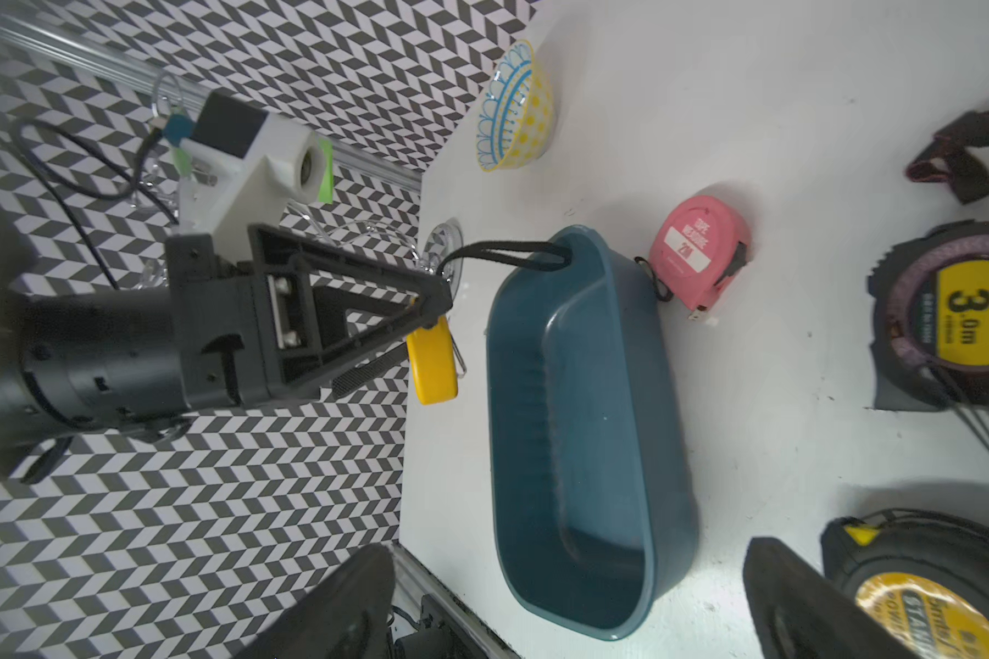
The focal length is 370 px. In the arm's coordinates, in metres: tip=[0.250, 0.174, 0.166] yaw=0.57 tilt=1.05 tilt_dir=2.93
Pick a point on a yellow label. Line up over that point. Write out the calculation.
Yellow label: at (969, 330)
Spot straight below the gripper: (785, 488)
Gap right in the picture ~ 0.073 m
Gap up in the picture ~ 0.060 m
Picture right, in the arm's axes = (cos(yaw), sin(yaw)) = (cos(0.57), sin(0.57)) = (0.842, 0.540)
Picture up, in the arm's axes = (-sin(yaw), cos(yaw)) = (-0.540, 0.842)
Move = gap right * picture right + gap up * picture up = 0.073 * (0.842, 0.540) + 0.060 * (-0.540, 0.842) = (0.029, 0.090) m
Target = tip + move = (0.250, 0.174) + (0.029, 0.090) = (0.279, 0.264) m
Length of the move = sqrt(0.029**2 + 0.090**2) = 0.095 m
Already lined up (within 0.02 m)? 0.095 >= 0.02, so no
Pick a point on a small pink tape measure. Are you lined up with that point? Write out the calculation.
Small pink tape measure: at (698, 255)
Spot straight below the gripper: (785, 488)
Gap right in the picture ~ -0.026 m
Gap up in the picture ~ 0.122 m
Picture right, in the arm's axes = (cos(yaw), sin(yaw)) = (cos(0.57), sin(0.57)) = (0.842, 0.540)
Picture up, in the arm's axes = (-sin(yaw), cos(yaw)) = (-0.540, 0.842)
Move = gap right * picture right + gap up * picture up = -0.026 * (0.842, 0.540) + 0.122 * (-0.540, 0.842) = (-0.088, 0.089) m
Target = tip + move = (0.250, 0.174) + (-0.088, 0.089) = (0.162, 0.263) m
Length of the move = sqrt((-0.088)**2 + 0.089**2) = 0.125 m
Lined up (within 0.02 m)? 0.125 >= 0.02, so no
